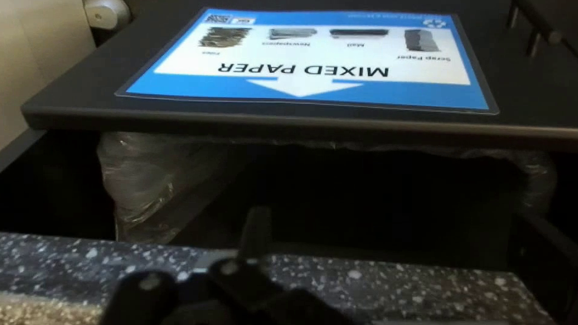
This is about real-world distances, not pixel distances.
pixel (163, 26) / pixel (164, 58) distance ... 9.1 centimeters
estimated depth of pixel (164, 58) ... 41.3 centimeters
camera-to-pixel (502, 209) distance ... 40.8 centimeters
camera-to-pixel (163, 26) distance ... 48.5 centimeters
